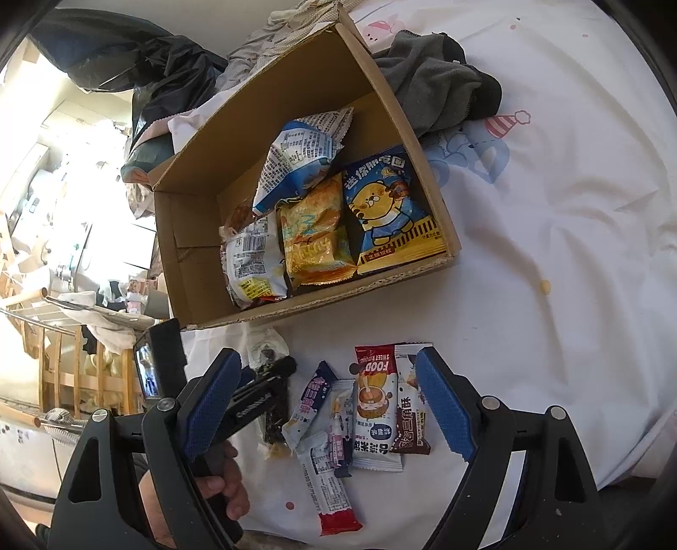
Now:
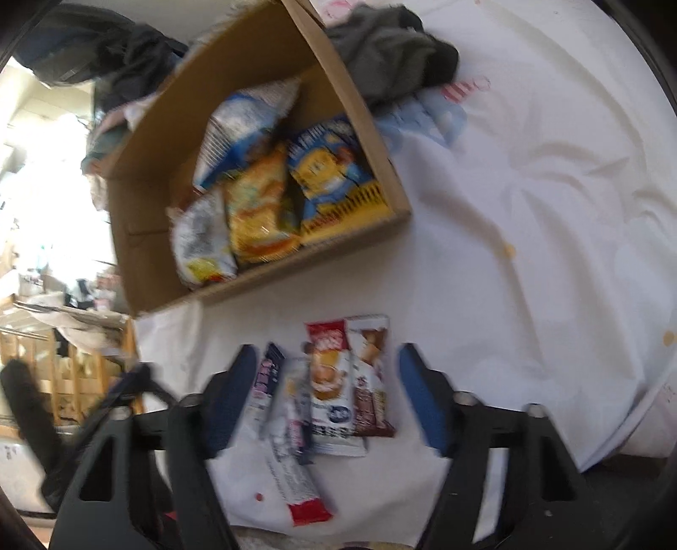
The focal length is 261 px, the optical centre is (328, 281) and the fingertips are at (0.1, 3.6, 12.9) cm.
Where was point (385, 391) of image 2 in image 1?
[425, 411]
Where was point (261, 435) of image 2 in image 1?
[301, 447]
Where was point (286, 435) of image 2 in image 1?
[327, 449]
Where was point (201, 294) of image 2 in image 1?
[258, 313]
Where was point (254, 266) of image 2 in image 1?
[308, 290]
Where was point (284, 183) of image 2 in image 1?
[340, 212]
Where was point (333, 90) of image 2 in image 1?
[394, 129]
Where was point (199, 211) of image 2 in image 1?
[251, 232]
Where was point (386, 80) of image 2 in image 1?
[434, 112]
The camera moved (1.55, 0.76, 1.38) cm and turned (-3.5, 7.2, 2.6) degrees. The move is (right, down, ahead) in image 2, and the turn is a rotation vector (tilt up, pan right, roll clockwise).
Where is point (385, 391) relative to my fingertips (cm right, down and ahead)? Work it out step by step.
Same point in image 1: (425, 411)
Lens distortion: too large to triangulate
Depth ≈ 16.8 cm
Right of the camera ≈ 4.0 cm
Down from the camera ≈ 7.7 cm
Offset = (right, down, depth) − fingertips = (4.0, 7.7, 16.8) − (0.1, 3.6, 12.9) = (3.9, 4.1, 3.9) cm
Would the fingertips close on that exact spot? no
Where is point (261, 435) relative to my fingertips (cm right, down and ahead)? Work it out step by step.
Same point in image 1: (301, 447)
Lens distortion: too large to triangulate
Depth ≈ 19.2 cm
Right of the camera ≈ -5.8 cm
Down from the camera ≈ 13.3 cm
Offset = (right, down, depth) − fingertips = (-5.8, 13.3, 19.2) − (0.1, 3.6, 12.9) = (-5.9, 9.7, 6.3) cm
Would the fingertips close on that exact spot? no
